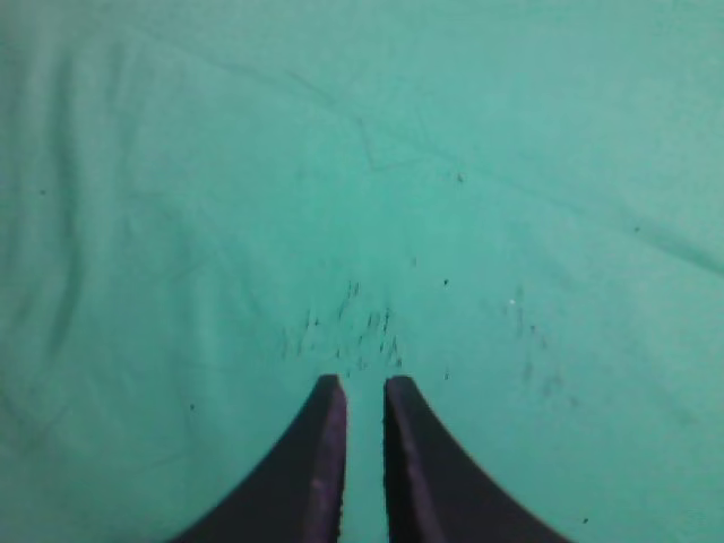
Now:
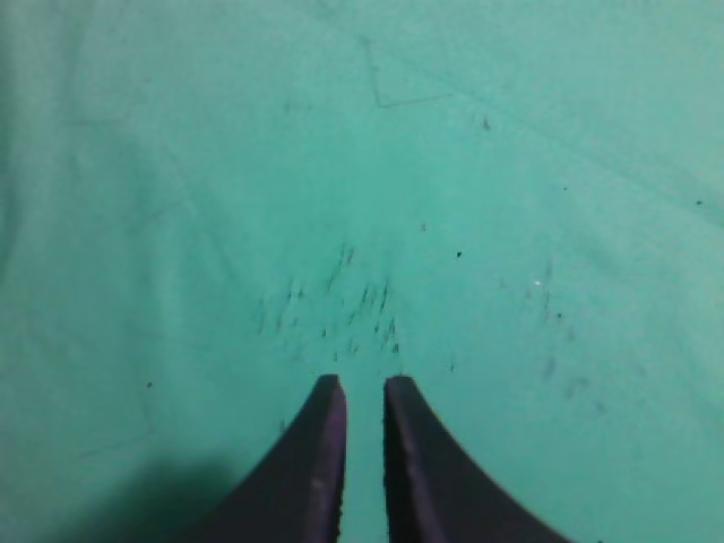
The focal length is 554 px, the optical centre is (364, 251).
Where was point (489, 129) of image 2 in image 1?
[462, 182]
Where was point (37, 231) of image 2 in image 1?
[98, 284]
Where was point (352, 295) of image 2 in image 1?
[359, 321]
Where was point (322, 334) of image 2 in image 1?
[336, 355]
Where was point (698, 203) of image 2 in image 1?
[636, 229]
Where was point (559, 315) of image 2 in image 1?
[532, 327]
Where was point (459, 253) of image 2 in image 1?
[446, 281]
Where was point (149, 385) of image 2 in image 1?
[192, 407]
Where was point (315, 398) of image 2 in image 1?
on the gripper
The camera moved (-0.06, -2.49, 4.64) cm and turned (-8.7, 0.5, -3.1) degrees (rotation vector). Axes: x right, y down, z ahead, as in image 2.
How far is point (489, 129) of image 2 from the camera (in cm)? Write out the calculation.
In image 1: (462, 182)
Lens distortion: small
Without the rotation = (462, 182) rotated by (8.7, -0.5, 3.1) degrees = (466, 100)
Disparity in y = 100 − 129 = -29 px
Pixels from centre = 100 − 251 = -151 px
Depth = (focal length × move down − pixels from centre × move ahead) ÷ disparity = (554 × (-2.49) − (-151) × 4.64) ÷ (-29) = (-1379.46 − (-700.64)) ÷ (-29) = -678.82 ÷ (-29) = 23.4 cm
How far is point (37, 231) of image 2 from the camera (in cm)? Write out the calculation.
In image 1: (98, 284)
Lens distortion: small
Without the rotation = (98, 284) rotated by (8.7, -0.5, 3.1) degrees = (92, 185)
Disparity in x = 92 − 37 = 55 px
Pixels from centre = 92 − 364 = -272 px
Depth = (focal length × move right − pixels from centre × move ahead) ÷ disparity = (554 × (-0.06) − (-272) × 4.64) ÷ 55 = (-33.24 − (-1262.08)) ÷ 55 = 1228.84 ÷ 55 = 22.3 cm
